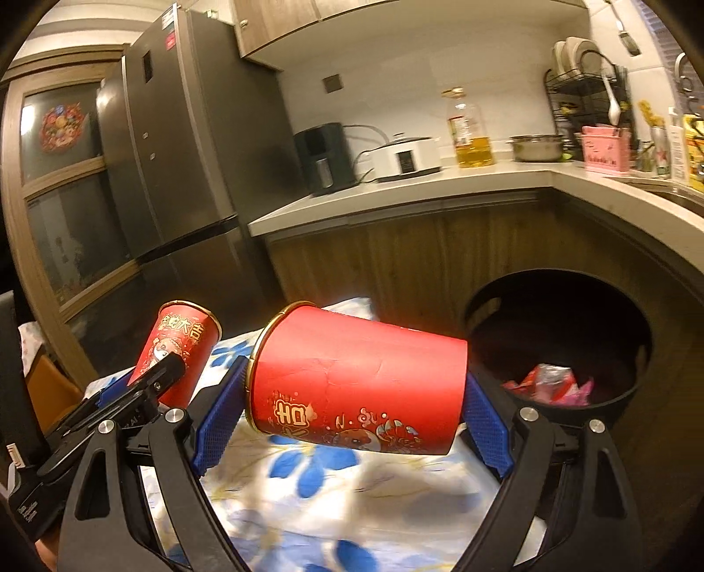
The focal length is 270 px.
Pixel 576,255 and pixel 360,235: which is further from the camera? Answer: pixel 360,235
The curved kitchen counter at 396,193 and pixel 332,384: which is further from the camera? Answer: the curved kitchen counter at 396,193
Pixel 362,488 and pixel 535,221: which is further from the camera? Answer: pixel 535,221
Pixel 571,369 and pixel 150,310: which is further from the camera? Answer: pixel 150,310
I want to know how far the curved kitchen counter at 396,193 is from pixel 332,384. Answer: roughly 0.70 m
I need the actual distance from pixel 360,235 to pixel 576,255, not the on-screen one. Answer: roughly 0.64 m
